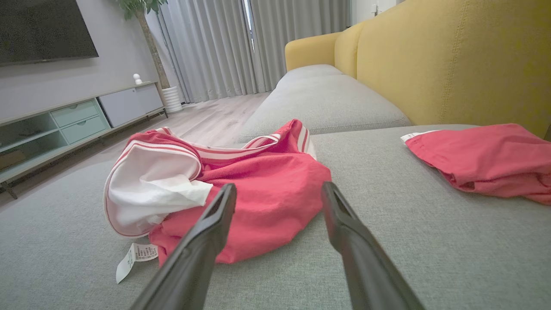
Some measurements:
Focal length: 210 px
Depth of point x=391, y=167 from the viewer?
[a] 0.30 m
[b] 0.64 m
a
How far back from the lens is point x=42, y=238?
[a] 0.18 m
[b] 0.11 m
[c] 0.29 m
c
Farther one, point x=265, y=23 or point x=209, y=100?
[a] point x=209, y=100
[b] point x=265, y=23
a
